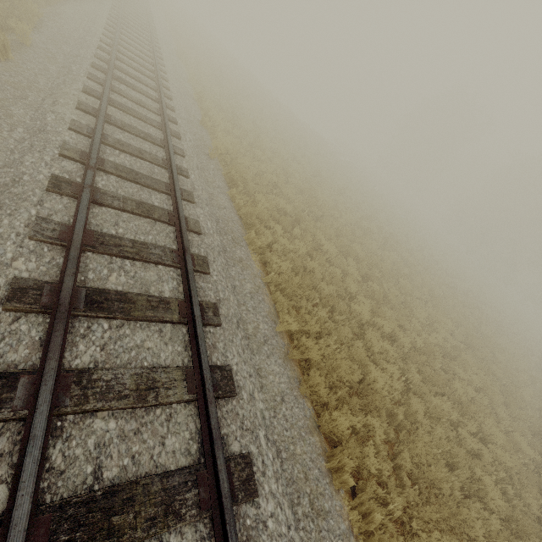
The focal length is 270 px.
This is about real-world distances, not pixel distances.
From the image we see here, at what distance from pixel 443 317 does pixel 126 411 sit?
46.0ft

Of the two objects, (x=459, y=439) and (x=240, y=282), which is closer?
(x=240, y=282)

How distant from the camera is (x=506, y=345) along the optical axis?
16453 millimetres

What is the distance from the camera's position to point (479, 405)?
8.40 meters

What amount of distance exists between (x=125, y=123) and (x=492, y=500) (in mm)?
11862

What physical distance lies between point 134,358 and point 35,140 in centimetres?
440

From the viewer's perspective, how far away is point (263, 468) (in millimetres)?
3215

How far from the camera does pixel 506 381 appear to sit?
473 inches

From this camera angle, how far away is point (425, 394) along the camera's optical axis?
791 cm

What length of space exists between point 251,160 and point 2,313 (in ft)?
36.3

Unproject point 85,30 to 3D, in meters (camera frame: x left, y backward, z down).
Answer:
(6.87, -10.05, -8.91)

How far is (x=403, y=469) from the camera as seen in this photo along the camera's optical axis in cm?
520

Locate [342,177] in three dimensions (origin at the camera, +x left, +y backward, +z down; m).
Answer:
(-6.46, -24.45, -8.44)

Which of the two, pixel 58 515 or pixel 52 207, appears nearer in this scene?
pixel 58 515

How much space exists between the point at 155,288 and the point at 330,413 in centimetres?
348

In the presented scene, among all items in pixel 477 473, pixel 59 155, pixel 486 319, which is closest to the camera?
pixel 59 155

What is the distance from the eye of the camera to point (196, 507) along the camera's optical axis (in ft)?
8.39

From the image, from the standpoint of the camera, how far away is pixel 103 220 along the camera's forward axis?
431 centimetres

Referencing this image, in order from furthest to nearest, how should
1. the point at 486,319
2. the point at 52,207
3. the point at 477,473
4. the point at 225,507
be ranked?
the point at 486,319 > the point at 477,473 > the point at 52,207 > the point at 225,507

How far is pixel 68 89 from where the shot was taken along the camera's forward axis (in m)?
6.41

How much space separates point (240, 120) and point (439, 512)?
1711cm

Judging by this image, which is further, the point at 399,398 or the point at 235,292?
the point at 399,398
